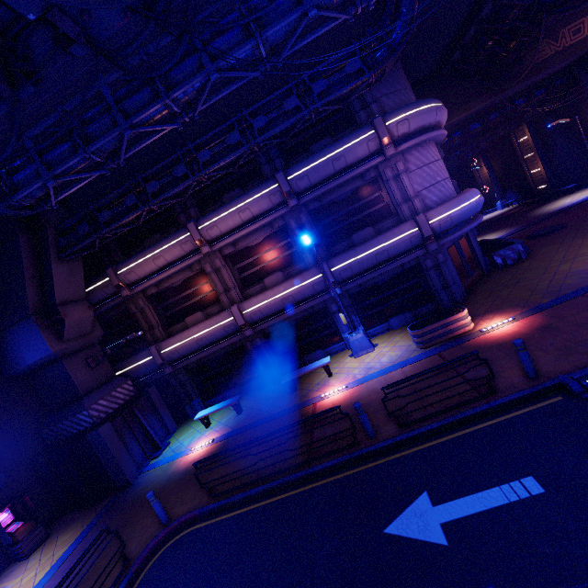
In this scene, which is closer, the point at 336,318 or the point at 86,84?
the point at 86,84

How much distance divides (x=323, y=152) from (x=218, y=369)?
12613mm

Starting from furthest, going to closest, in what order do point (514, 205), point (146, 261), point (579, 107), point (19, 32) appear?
point (514, 205)
point (579, 107)
point (146, 261)
point (19, 32)

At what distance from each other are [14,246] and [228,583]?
14.0 m

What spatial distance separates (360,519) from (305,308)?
31.2 ft

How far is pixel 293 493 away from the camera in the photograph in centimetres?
784

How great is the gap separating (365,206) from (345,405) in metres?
9.49

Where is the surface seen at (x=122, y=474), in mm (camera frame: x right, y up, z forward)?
(-7217, -7604, 12383)

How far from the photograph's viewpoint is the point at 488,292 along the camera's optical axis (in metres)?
13.9

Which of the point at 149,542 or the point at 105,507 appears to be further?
the point at 105,507

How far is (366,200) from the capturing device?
14.5 metres

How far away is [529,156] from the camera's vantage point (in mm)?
29234

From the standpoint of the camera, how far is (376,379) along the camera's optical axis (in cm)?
1108

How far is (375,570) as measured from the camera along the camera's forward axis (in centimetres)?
518

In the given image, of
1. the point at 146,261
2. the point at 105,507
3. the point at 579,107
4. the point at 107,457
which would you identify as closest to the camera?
the point at 105,507

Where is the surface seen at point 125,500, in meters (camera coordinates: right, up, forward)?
(-6.55, -8.01, 11.42)

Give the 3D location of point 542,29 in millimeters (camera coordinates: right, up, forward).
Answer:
(12032, 12789, 14234)

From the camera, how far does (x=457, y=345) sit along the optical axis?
10648 millimetres

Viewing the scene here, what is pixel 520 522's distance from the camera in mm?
4836

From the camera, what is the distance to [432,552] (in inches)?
198

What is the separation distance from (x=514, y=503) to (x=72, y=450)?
15.6m

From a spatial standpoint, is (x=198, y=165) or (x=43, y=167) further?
(x=198, y=165)

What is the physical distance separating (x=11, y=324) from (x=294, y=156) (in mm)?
14705
